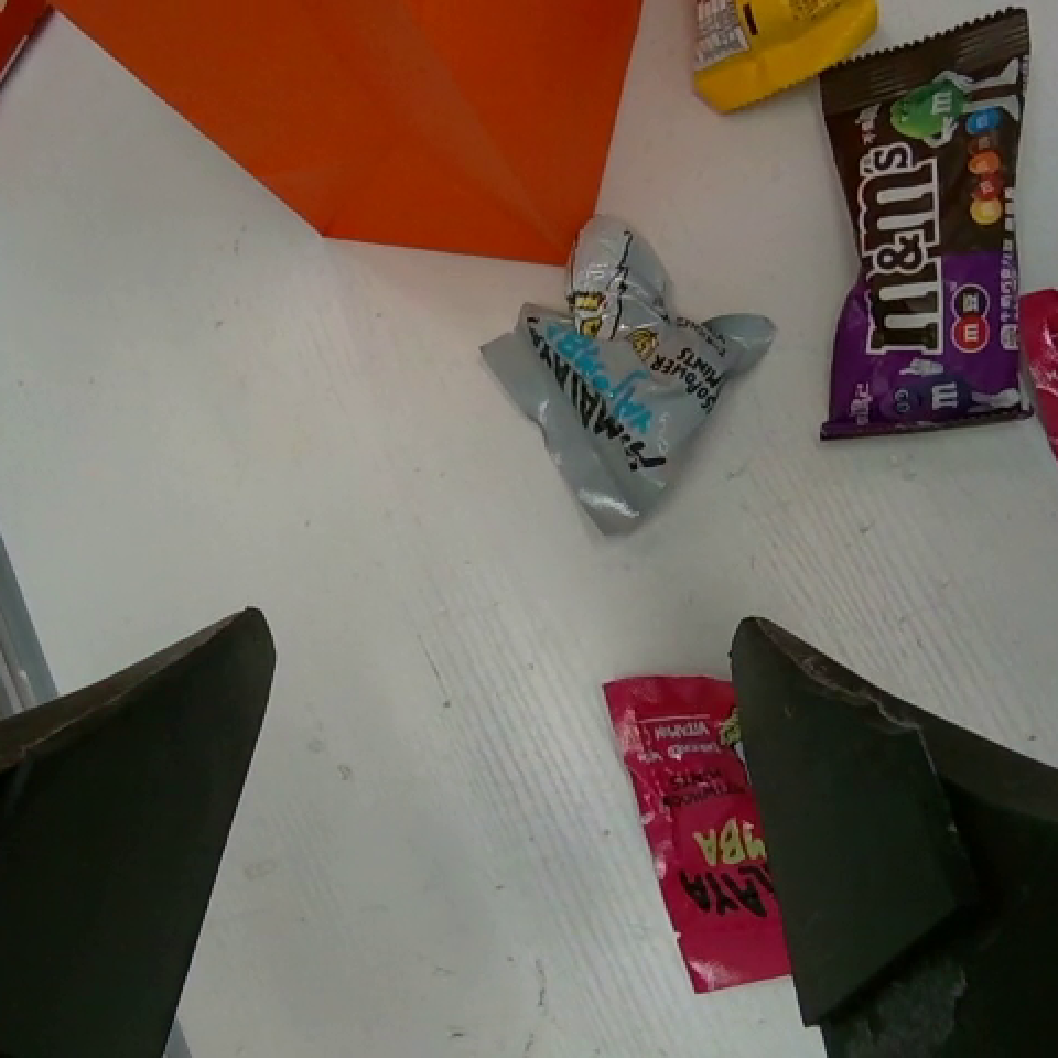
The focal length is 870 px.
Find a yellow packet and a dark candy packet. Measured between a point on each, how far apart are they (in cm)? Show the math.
Yellow packet: at (759, 45), depth ≈ 28.9 cm
Dark candy packet: at (920, 115), depth ≈ 27.5 cm
Difference across the image ≈ 5.7 cm
Depth difference = 28.9 - 27.5 = 1.4 cm
Straight-line distance = √(difference across the image² + depth difference²) = √(5.7² + 1.4²) = 5.9 cm
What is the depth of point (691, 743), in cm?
27.9
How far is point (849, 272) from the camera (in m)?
0.296
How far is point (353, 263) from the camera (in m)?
0.346
